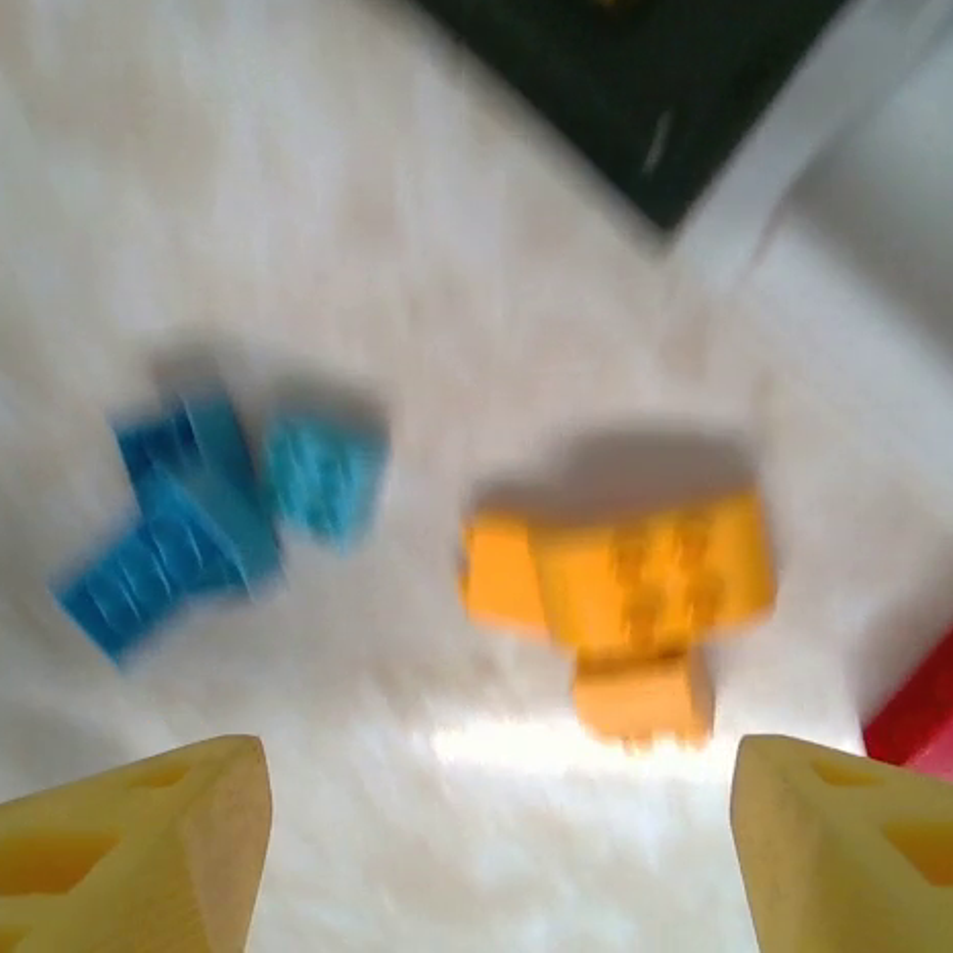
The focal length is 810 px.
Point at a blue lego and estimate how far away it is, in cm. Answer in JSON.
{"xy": [324, 467], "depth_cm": 23.3}
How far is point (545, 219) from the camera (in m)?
0.219
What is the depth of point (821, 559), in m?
0.218
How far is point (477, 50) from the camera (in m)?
0.177
